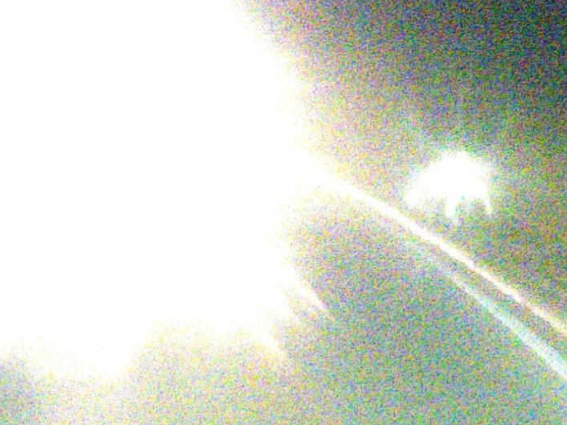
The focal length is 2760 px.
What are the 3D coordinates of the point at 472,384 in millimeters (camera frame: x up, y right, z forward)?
(-958, 1061, 15506)

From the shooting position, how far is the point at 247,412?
14067 millimetres

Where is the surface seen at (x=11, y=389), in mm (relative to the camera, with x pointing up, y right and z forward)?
(-936, -1439, 14679)

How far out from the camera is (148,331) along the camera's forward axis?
18477 millimetres

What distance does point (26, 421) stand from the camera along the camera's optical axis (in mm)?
13473

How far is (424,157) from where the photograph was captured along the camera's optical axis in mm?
39094

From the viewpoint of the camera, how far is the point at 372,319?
19.4m

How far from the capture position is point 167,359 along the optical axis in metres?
16.4

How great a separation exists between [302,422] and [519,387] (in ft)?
6.40

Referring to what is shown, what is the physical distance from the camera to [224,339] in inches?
702

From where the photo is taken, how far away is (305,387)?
14.8m

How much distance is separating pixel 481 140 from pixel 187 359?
22.9 metres

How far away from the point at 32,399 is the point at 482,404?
2.32 metres

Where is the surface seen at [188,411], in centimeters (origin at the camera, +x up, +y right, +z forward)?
(-100, -48, 1403)

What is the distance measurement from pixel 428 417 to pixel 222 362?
266cm

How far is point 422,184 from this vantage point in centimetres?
3934
